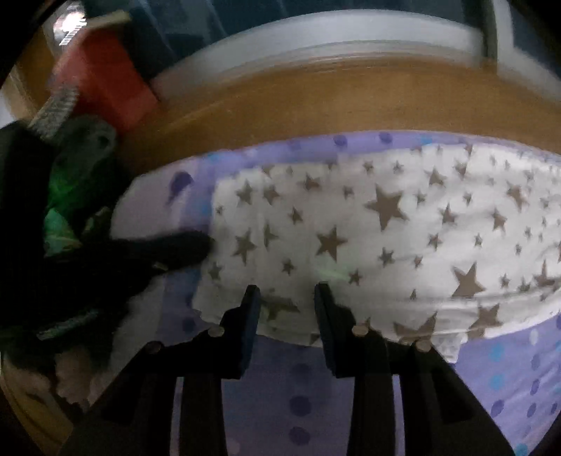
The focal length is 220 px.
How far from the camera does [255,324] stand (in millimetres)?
102

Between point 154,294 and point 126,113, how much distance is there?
0.798ft

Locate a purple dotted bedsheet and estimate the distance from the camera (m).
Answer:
(281, 393), 0.092 m

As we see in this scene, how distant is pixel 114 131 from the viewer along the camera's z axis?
7.95 inches

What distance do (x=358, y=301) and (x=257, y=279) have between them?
6.0 cm

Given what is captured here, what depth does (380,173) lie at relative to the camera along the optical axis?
5.19 inches

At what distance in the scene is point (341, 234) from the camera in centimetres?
12.4

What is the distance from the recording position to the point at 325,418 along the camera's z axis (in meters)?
0.079

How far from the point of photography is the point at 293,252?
12.9cm

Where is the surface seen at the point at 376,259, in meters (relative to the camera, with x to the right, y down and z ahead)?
(0.053, 0.013, 0.112)

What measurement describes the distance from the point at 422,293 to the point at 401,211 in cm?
5.1

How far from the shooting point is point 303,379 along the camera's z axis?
9.3 cm

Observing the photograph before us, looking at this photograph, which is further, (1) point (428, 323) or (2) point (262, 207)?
(2) point (262, 207)

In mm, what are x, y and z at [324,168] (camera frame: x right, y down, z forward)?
(30, -48, 146)

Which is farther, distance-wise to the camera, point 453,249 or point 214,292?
point 214,292

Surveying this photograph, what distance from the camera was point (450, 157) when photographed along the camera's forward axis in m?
0.120

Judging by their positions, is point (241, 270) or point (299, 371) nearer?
point (299, 371)

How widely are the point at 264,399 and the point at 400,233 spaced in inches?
4.76
